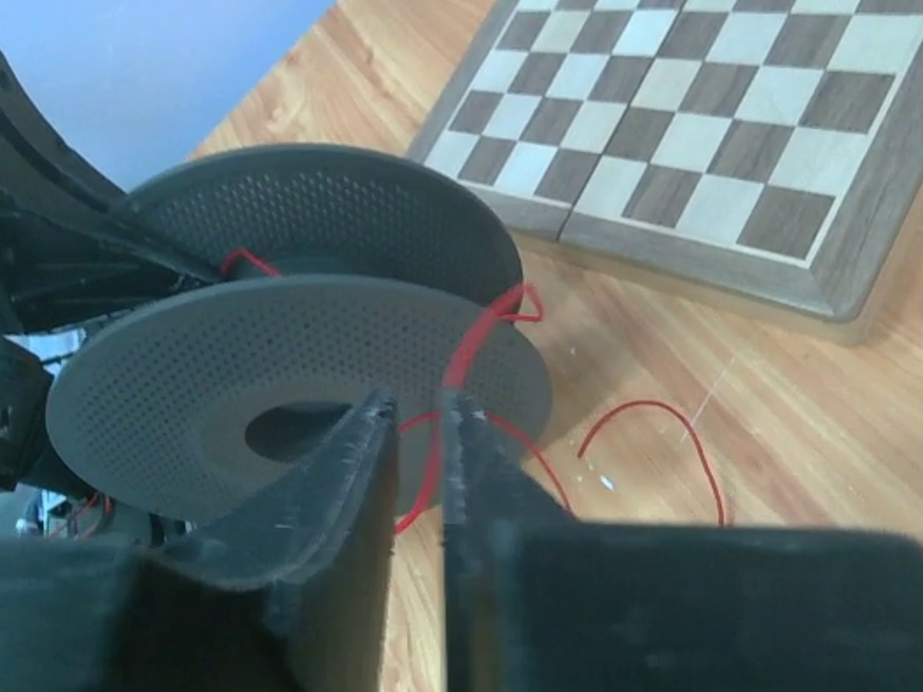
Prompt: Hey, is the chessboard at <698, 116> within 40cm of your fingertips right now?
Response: yes

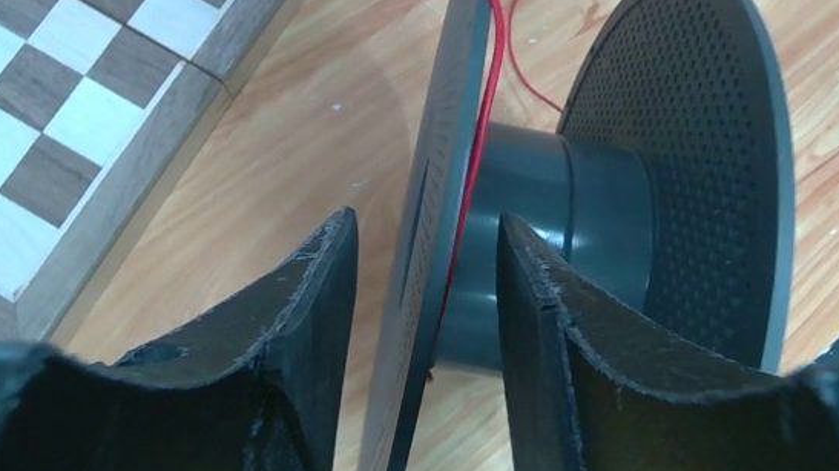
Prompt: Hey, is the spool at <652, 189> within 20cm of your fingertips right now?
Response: yes

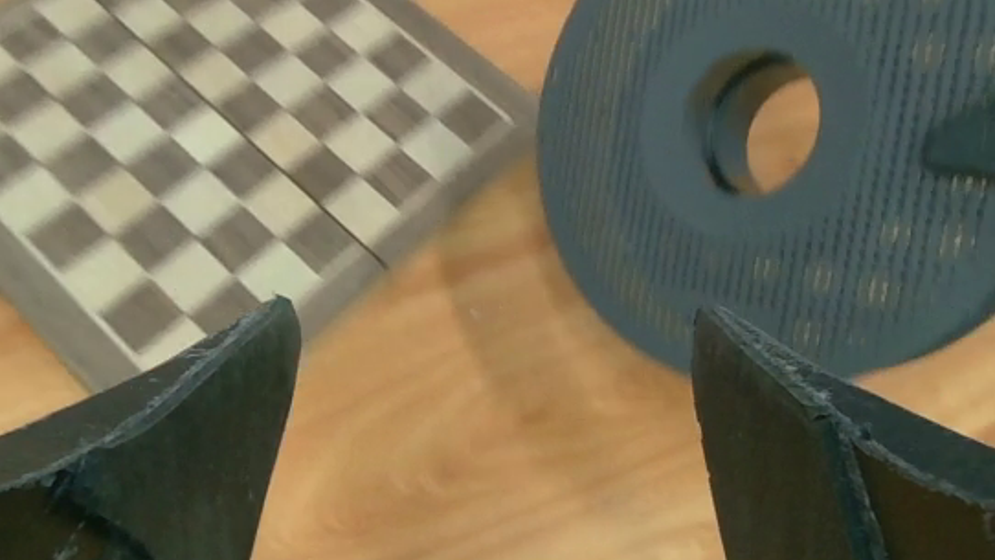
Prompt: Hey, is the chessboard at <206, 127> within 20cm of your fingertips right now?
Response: no

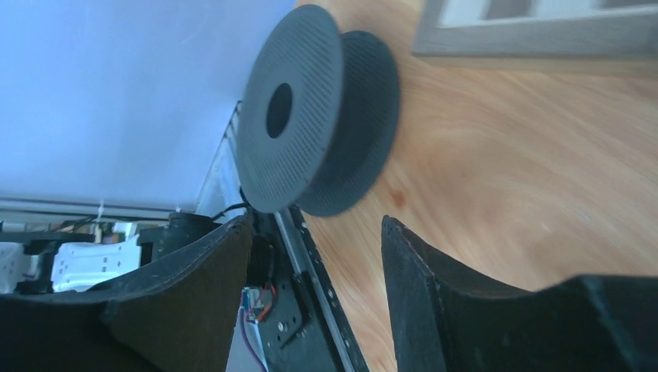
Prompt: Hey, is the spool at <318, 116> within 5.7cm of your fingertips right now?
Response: no

